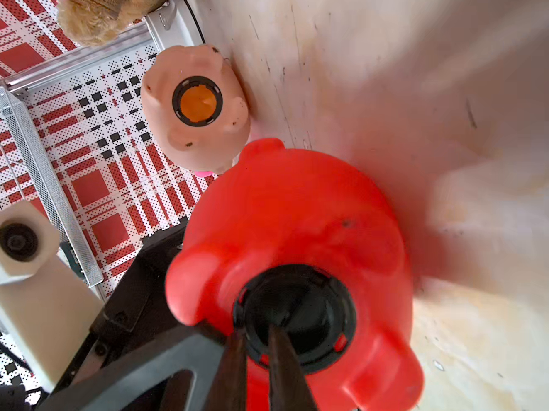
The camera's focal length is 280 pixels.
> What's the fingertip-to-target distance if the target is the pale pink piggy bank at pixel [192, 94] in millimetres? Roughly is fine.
Looks like 217 mm.
